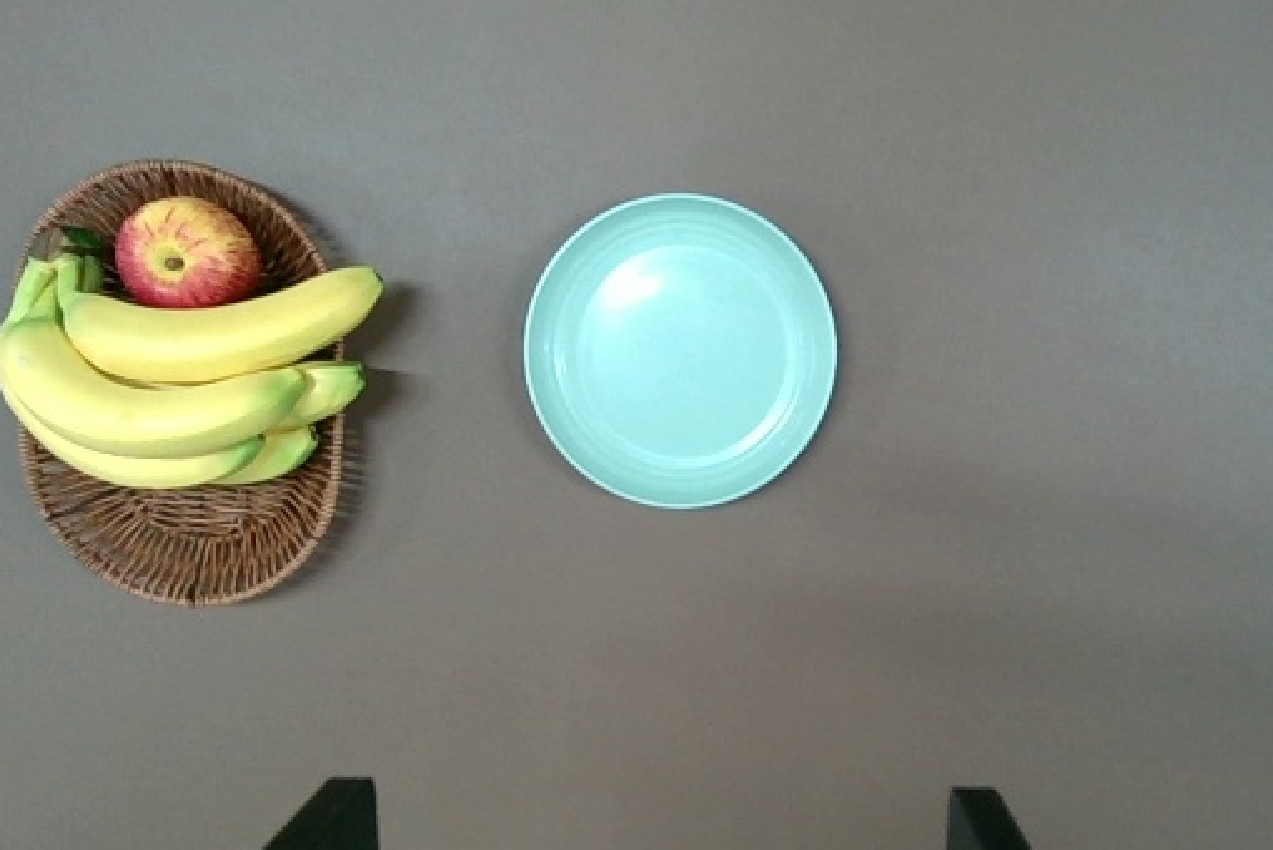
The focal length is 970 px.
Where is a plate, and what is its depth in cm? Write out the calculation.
Location: (680, 344)
Endpoints: (680, 194), (680, 507)
Size in pixels = 507 − 194 = 313 px
True size ≈ 20.0 cm
Distance = focal length × true size / size in pixels = 970 × 20.0 / 313 = 62.0 cm
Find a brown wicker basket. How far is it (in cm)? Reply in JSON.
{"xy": [211, 545], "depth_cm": 65.3}
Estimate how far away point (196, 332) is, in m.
0.554
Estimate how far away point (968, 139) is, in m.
0.625
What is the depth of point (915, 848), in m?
0.705
